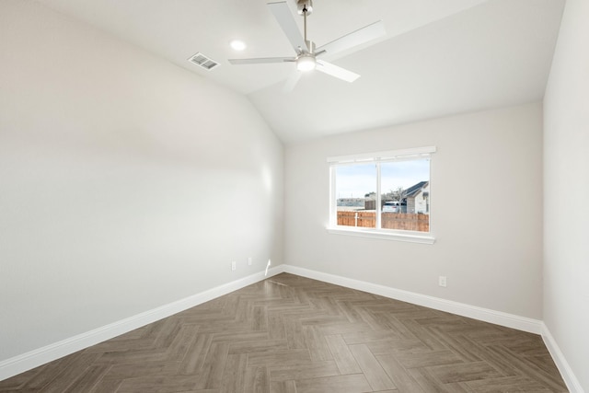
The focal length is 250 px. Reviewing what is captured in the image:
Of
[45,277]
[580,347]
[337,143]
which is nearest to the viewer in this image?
[580,347]

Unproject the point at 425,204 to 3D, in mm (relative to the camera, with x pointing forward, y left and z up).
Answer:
(3395, -1752, -111)

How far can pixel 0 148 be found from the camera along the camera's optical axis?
6.26 ft

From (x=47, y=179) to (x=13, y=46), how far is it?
3.42 ft

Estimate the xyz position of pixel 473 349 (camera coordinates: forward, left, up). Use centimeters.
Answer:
(231, -163, -139)

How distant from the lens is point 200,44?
2605 mm

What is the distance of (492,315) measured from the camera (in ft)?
9.18

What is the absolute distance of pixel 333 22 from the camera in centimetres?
221

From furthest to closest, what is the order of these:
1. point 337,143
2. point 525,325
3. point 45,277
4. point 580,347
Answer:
point 337,143, point 525,325, point 45,277, point 580,347

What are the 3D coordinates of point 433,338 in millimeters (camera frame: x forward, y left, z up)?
(2504, -1365, -1397)

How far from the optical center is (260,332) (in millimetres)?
2615

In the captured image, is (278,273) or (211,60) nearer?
(211,60)

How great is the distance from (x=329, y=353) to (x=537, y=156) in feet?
9.42

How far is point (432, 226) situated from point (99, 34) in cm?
418

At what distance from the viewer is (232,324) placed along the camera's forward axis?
279cm

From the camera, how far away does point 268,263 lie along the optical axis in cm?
437

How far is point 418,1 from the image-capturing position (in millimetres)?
1962

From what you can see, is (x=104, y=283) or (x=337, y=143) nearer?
(x=104, y=283)

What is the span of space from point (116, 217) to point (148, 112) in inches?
46.1

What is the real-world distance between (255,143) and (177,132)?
1324 millimetres

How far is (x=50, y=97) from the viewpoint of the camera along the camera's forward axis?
214 cm

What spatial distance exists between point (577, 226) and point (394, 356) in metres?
1.65
